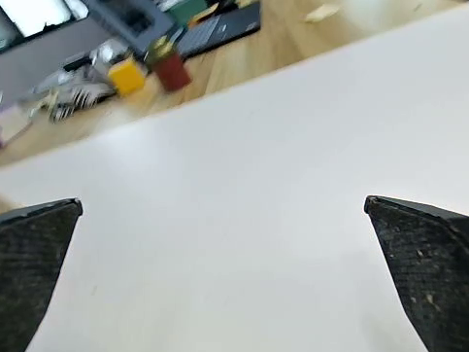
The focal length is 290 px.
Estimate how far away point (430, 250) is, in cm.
7.0
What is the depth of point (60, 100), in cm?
64.6
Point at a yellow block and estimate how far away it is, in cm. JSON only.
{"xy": [126, 74], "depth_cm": 56.6}
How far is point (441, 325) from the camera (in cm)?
6.8
